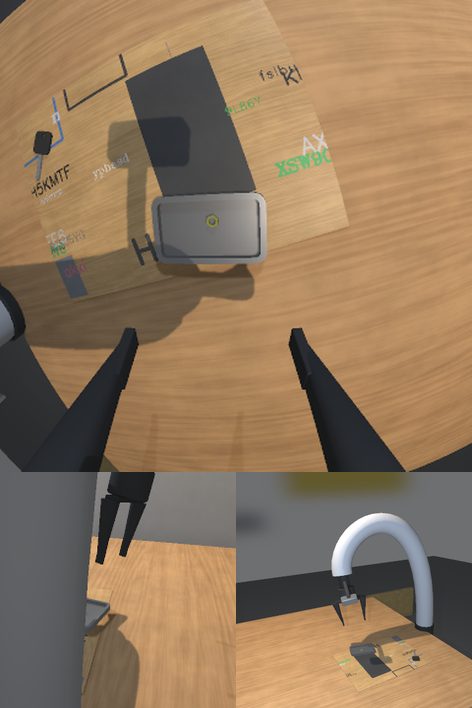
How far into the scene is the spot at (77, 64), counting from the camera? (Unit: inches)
8.5

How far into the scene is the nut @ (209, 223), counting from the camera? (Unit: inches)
9.2

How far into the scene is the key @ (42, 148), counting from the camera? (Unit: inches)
9.3

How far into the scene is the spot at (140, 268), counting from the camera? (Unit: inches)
10.2

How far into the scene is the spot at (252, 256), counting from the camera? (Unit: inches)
9.4

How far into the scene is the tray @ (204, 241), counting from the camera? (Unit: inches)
9.5

